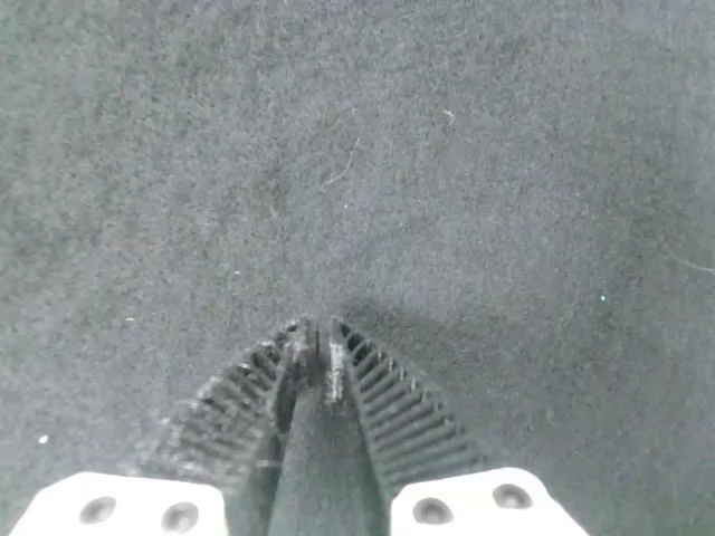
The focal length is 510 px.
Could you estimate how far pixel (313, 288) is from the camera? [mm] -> 137 mm.
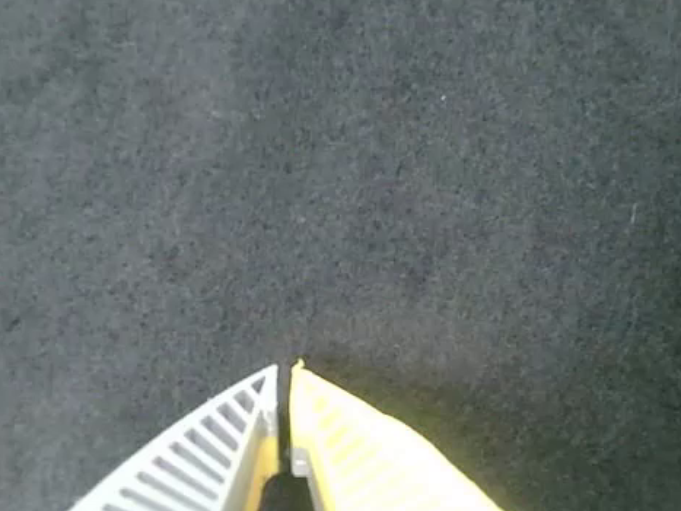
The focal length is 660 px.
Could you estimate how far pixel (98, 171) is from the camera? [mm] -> 134 mm.
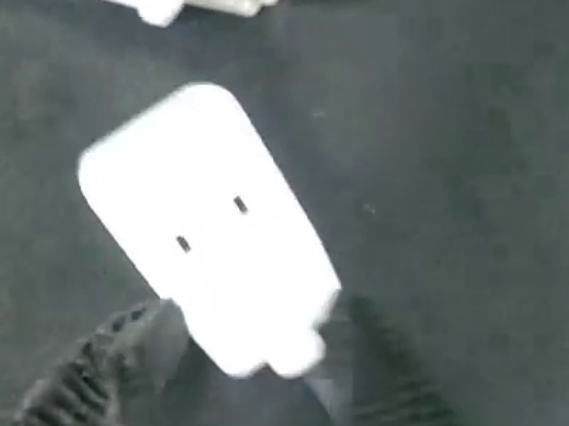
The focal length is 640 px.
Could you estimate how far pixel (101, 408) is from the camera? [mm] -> 97 mm.
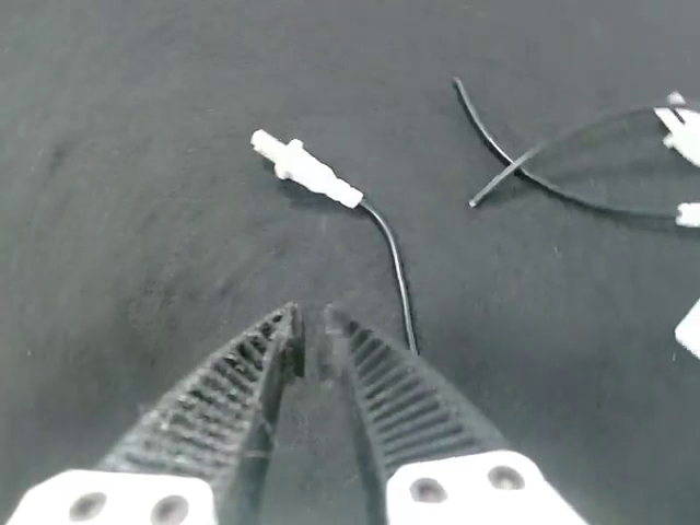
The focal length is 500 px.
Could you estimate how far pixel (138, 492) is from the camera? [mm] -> 71 mm.
